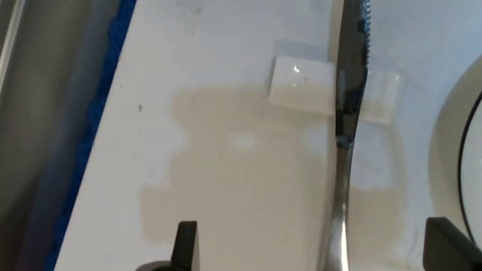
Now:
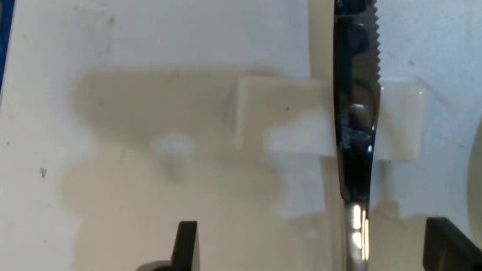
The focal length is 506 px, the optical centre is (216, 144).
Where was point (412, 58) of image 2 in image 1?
[399, 54]
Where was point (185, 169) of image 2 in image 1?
[234, 116]
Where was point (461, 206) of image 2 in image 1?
[423, 163]
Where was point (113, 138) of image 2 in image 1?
[189, 89]
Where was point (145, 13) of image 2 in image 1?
[221, 7]
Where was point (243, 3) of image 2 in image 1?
[287, 7]
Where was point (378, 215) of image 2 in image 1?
[361, 162]
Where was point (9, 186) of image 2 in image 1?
[118, 115]
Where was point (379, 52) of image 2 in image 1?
[372, 47]
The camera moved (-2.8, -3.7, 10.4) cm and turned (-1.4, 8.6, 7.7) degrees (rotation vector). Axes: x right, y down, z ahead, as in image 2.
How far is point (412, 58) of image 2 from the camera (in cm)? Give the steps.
Match in image 1: (399, 54)
Lens distortion: small
With the camera's turn undone = (399, 54) rotated by (1.4, -8.6, -7.7) degrees = (304, 27)
Shift in x = 304 − 412 = -108 px
Pixels from centre = 304 − 216 = 88 px
Depth = (focal length × move right − pixels from centre × move ahead) ÷ shift = (506 × (-2.8) − 88 × 10.4) ÷ (-108) = (-1416.8 − 915.2) ÷ (-108) = -2332 ÷ (-108) = 21.6 cm
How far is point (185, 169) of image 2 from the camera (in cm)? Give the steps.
Match in image 1: (234, 116)
Lens distortion: small
With the camera's turn undone = (234, 116) rotated by (1.4, -8.6, -7.7) degrees = (153, 106)
Shift in y = 106 − 169 = -63 px
Pixels from centre = 106 − 144 = -38 px
Depth = (focal length × move down − pixels from centre × move ahead) ÷ shift = (506 × (-3.7) − (-38) × 10.4) ÷ (-63) = (-1872.2 − (-395.2)) ÷ (-63) = -1477 ÷ (-63) = 23.4 cm
